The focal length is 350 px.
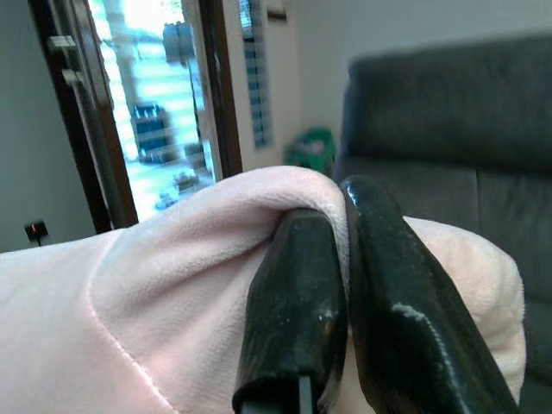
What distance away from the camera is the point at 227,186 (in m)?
0.09

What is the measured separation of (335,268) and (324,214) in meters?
0.02

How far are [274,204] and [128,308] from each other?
4.6 cm

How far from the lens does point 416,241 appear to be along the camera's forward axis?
0.07 m

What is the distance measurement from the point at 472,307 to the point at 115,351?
0.292ft

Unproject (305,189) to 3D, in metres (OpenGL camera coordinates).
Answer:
(0.007, 0.003, -0.078)

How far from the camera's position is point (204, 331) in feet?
0.28

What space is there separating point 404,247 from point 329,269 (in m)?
0.01

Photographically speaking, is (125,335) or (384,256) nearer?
(384,256)

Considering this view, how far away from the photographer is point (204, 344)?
84 millimetres

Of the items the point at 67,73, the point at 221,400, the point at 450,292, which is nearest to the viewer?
the point at 450,292

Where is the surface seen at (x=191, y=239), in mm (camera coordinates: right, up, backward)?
(-20, -9, -84)

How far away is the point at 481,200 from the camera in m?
0.55

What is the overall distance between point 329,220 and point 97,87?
3.267 feet

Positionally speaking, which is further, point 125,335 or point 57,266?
point 57,266

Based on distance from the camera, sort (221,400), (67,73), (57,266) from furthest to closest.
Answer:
1. (67,73)
2. (57,266)
3. (221,400)

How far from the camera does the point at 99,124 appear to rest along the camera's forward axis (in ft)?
3.03

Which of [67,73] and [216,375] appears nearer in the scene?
[216,375]

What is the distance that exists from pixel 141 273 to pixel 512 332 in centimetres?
10.1

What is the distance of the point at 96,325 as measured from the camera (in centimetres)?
9.1

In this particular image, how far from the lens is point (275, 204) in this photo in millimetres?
79

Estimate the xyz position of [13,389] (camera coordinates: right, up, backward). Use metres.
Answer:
(-0.070, -0.050, -0.092)

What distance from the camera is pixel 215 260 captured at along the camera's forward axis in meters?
0.08
